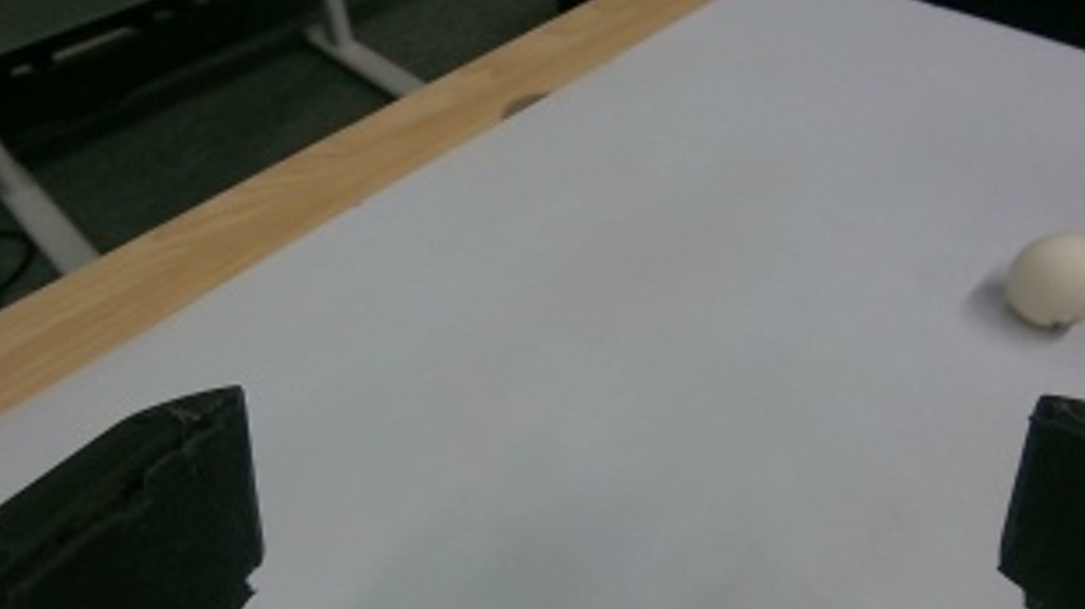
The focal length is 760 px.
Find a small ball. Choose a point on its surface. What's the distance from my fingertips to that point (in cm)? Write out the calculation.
Where the fingertips would meet: pixel (624, 443), depth ≈ 11.4 cm
Small ball: pixel (1062, 274), depth ≈ 30.7 cm
Ahead = object depth - fingertip depth = 30.7 - 11.4 = 19.3 cm
Right of the fingertips ≈ 19.5 cm
Down from the fingertips ≈ -5.6 cm
Total distance = √(ahead² + right² + down²) = √(19.3² + 19.5² + (-5.6)²) = 28.0 cm
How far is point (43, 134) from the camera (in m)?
1.663
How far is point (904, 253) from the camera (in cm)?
36.6
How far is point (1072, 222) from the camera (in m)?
0.375
